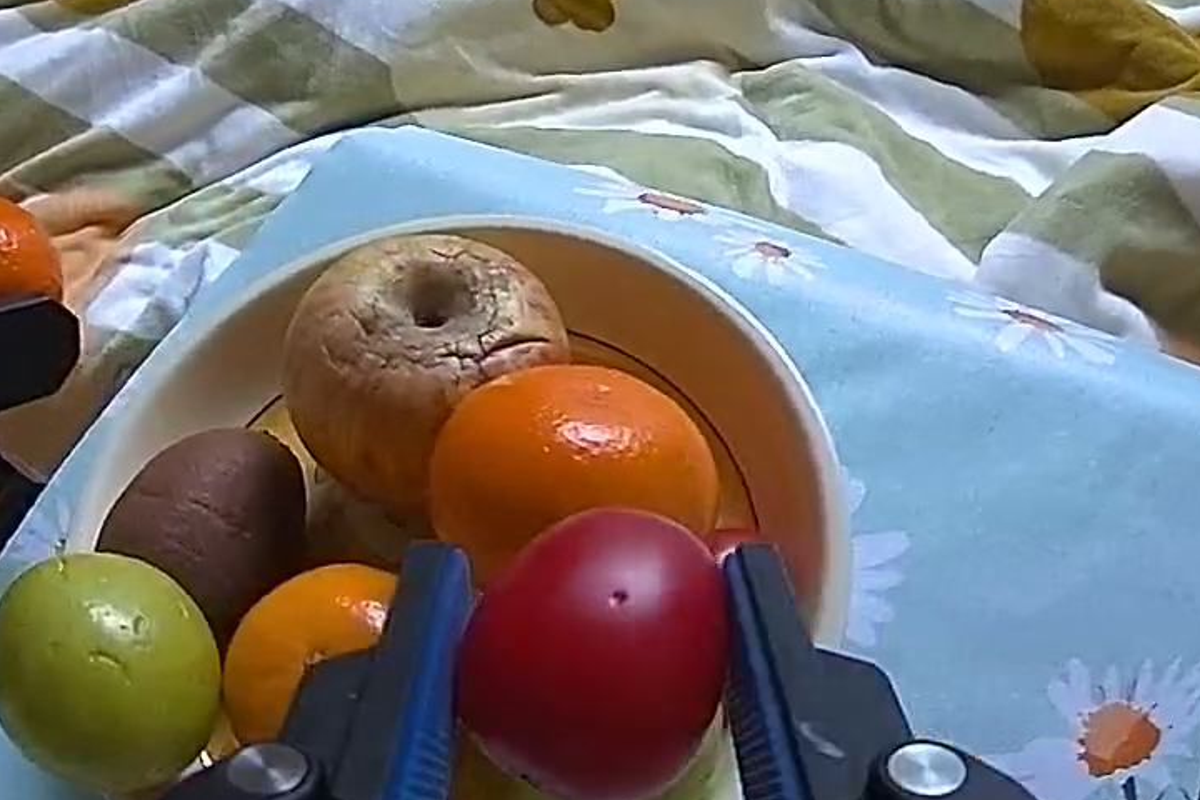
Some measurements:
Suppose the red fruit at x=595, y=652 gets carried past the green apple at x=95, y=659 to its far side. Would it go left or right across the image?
left

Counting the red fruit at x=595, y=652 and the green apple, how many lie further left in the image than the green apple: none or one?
none

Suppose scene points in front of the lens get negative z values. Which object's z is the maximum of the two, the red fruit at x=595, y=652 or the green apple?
the red fruit

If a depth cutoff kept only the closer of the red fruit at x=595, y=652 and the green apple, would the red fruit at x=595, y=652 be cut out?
no

